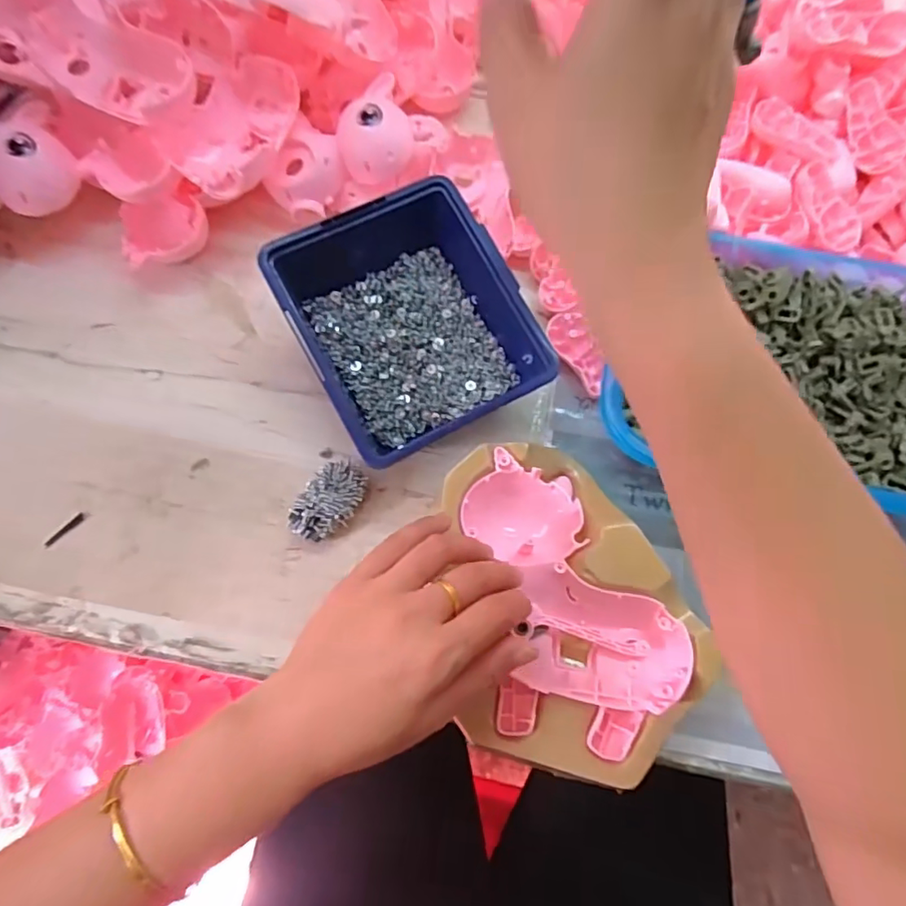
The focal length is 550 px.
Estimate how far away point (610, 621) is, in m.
0.307
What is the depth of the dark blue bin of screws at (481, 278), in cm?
37.8
